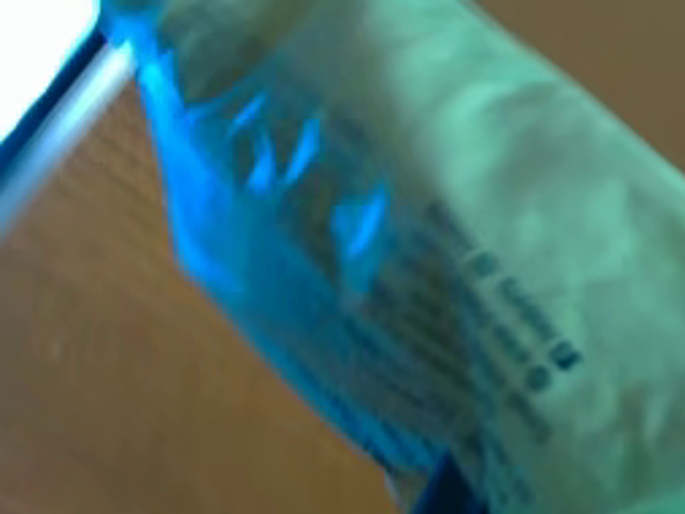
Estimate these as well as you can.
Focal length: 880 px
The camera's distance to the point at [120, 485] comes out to eleven inches.
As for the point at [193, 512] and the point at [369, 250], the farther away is the point at [193, 512].
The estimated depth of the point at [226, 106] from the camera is four inches.
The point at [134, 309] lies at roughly twelve inches from the camera.
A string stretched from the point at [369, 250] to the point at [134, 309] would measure eight inches.
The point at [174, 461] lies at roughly twelve inches from the camera.
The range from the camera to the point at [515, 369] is three inches.
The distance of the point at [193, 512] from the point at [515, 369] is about ten inches.
